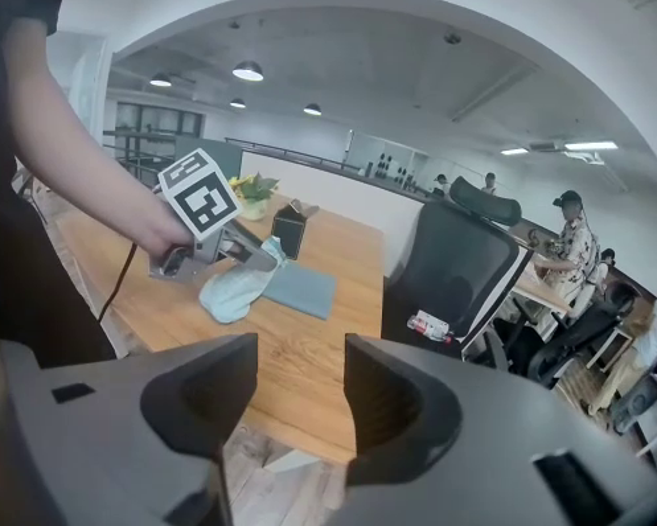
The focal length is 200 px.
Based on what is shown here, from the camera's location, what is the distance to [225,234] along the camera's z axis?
0.228 m

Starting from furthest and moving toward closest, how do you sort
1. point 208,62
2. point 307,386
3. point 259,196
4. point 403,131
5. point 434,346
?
point 403,131
point 208,62
point 434,346
point 259,196
point 307,386

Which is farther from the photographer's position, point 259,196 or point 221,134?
point 221,134

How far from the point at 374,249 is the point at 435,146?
5.438 meters

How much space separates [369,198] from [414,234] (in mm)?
303

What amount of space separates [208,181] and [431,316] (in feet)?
3.630

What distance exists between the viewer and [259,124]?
4302 millimetres

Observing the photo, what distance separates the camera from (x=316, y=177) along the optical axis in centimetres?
103.9

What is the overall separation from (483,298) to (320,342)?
94.0 centimetres

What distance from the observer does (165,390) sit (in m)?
0.046

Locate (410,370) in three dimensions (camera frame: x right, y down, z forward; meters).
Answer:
(0.032, 0.042, 0.073)

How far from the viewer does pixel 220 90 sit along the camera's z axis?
3.560m

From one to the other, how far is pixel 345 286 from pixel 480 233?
0.781 meters

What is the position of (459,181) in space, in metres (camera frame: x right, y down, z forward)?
(0.622, -0.357, 0.816)

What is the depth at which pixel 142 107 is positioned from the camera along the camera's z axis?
277.3cm

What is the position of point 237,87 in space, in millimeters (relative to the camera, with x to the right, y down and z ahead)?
(-2251, -4481, 3630)

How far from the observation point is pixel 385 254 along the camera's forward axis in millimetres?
1124

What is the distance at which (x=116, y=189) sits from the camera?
0.131 metres

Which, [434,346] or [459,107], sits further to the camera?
[459,107]

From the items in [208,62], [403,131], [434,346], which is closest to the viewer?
[434,346]

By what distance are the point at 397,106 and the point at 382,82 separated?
977 mm

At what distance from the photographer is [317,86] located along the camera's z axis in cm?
377.9

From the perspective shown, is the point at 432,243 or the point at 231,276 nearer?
the point at 231,276
